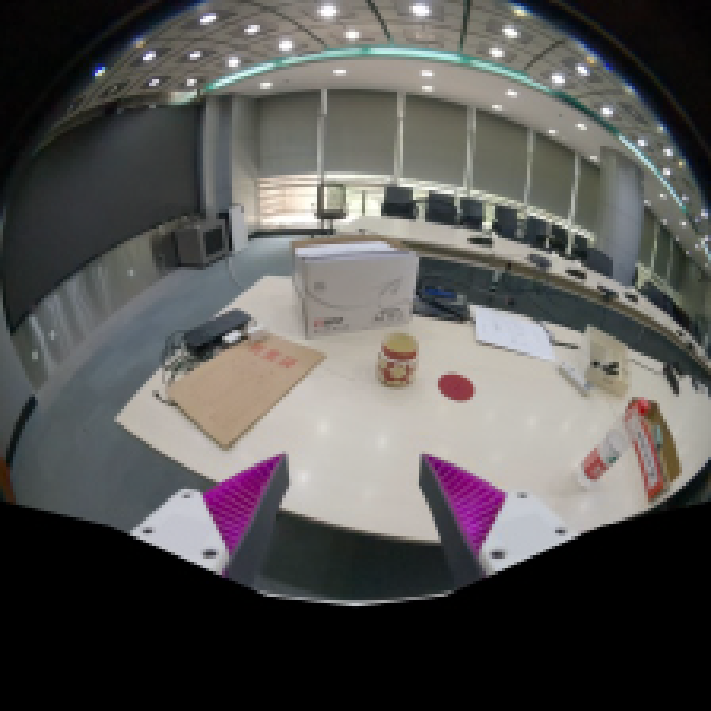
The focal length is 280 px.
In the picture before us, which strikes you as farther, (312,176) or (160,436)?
(312,176)

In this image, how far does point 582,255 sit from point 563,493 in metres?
6.384

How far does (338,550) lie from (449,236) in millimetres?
2234

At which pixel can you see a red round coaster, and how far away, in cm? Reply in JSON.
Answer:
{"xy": [455, 388], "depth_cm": 61.5}

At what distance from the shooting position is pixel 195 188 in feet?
10.332

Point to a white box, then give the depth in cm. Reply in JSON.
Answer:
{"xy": [353, 290], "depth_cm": 69.9}

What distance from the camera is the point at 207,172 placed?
3.078 meters

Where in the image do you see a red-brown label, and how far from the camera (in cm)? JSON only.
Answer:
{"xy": [398, 360], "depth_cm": 56.5}

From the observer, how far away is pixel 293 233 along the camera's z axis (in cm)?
462.0

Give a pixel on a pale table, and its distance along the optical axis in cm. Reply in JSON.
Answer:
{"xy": [350, 430], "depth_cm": 51.2}

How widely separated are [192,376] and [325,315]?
0.375 meters

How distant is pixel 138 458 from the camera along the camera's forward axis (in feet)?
3.640

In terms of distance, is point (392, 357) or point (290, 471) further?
point (392, 357)

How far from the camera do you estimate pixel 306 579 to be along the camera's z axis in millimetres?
828

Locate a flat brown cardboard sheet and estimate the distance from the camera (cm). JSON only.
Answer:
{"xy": [242, 388], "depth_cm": 57.3}

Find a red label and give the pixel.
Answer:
[598, 461]

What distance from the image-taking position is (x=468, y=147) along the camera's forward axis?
12.208ft

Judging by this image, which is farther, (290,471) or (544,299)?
(544,299)

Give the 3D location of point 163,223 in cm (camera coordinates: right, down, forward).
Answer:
(-270.4, -181.7, 281.1)

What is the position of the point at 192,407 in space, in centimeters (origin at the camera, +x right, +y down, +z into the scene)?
(-35.2, 11.5, 50.7)

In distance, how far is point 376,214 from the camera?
4.646 metres

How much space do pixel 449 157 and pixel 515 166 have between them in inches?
56.19

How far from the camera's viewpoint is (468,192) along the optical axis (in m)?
4.259
